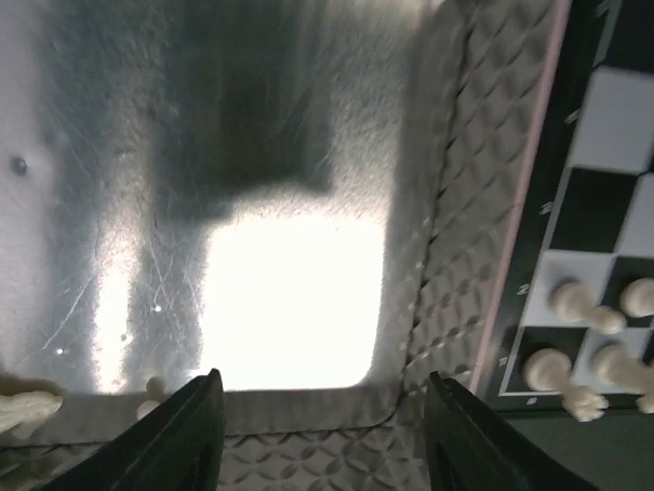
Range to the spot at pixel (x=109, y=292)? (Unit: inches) It's about 5.6 in away.
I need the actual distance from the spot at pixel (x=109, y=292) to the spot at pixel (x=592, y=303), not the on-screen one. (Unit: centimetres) I get 17.8 cm.
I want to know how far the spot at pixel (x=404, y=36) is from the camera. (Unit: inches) It's about 5.4 in away.
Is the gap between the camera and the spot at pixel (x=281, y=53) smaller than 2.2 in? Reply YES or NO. NO
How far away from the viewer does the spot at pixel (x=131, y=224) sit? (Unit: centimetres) About 13.8 cm.
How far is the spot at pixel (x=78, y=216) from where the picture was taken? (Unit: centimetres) About 13.4 cm from the camera.
